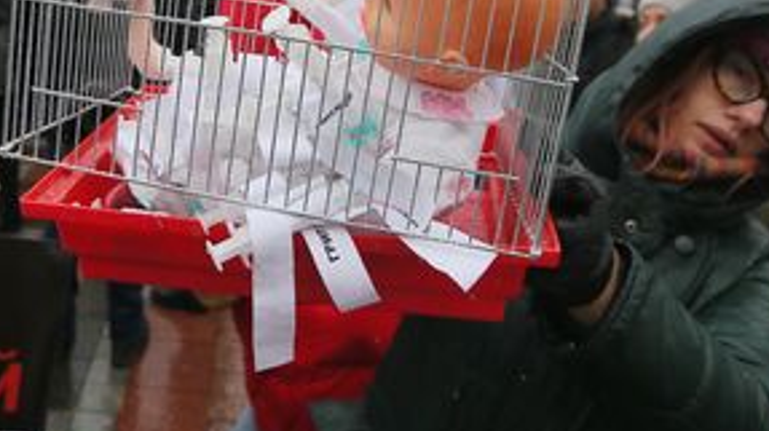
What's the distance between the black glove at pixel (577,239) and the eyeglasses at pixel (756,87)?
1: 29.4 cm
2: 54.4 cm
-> 1
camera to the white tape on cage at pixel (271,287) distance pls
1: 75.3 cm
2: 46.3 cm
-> 1
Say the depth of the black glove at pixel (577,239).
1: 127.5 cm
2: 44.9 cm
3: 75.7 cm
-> 3
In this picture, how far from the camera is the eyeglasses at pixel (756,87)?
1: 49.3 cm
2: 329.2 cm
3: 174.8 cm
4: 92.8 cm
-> 4
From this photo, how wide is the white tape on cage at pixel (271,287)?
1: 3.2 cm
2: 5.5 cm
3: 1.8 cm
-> 1
